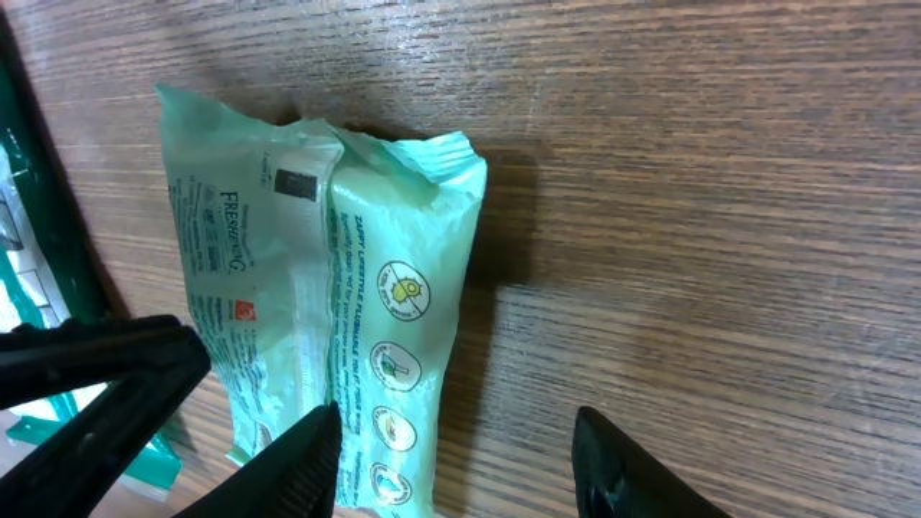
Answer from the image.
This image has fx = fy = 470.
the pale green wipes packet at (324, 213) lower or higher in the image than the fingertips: Higher.
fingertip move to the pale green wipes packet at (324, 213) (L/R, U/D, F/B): Left: 27 millimeters; up: 40 millimeters; forward: 18 millimeters.
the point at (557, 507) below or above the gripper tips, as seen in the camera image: Below.
